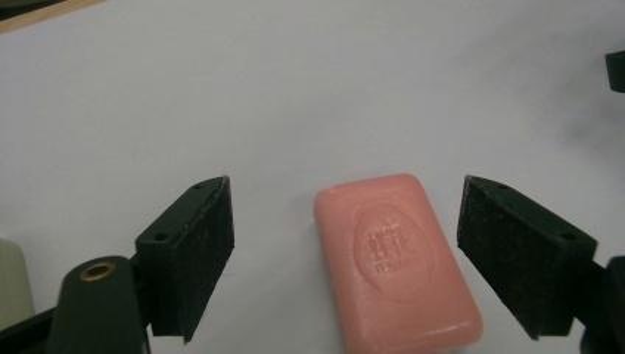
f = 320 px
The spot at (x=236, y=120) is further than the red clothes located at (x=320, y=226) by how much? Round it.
I'd need a view that shows the red clothes, and this one doesn't.
Point to a pink soap bar.
(x=397, y=260)
